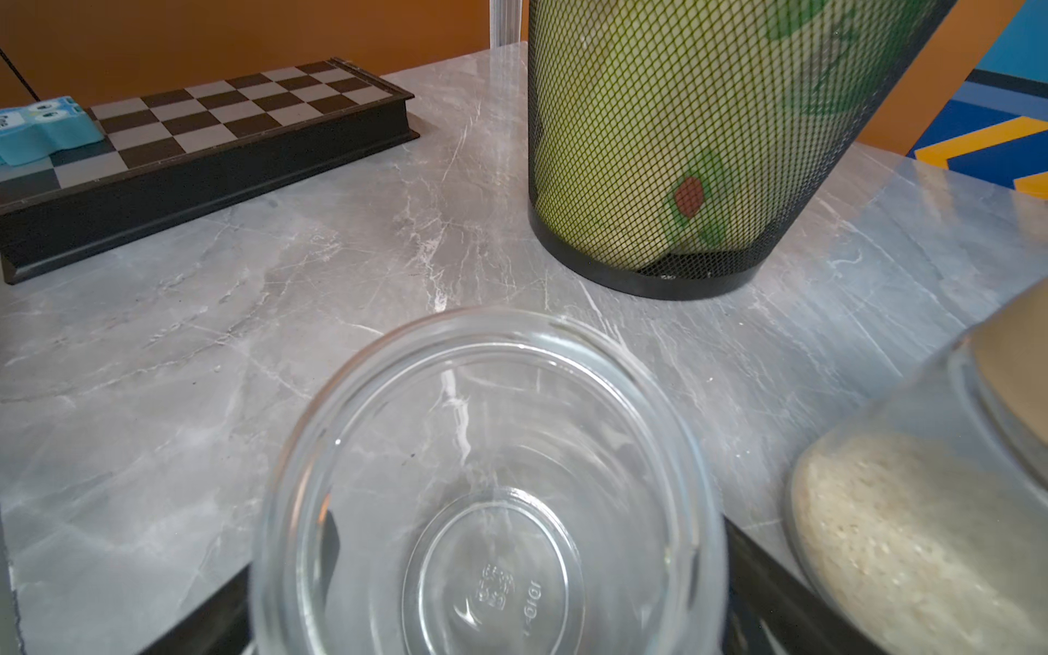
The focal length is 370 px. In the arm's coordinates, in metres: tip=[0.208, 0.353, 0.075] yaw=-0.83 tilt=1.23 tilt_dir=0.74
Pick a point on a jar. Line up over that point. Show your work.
Jar: pixel (918, 508)
Going straight down, the gripper lands at: (510, 585)
Gap right in the picture ≈ 0.117 m
Gap up in the picture ≈ 0.009 m
Picture right, in the arm's axes = (cos(yaw), sin(yaw)) = (cos(-0.83), sin(-0.83)) = (0.675, -0.738)
Picture up, in the arm's axes = (-sin(yaw), cos(yaw)) = (0.738, 0.675)
Move = gap right · picture right + gap up · picture up = 0.117 · (0.675, -0.738) + 0.009 · (0.738, 0.675) = (0.086, -0.080) m
Goal = tip + move = (0.208, 0.353) + (0.086, -0.080) = (0.294, 0.273) m
Distance to move = √(0.086² + (-0.080)²) = 0.117 m
Lined up already (within 0.02 m)? 0.117 ≥ 0.02, so no
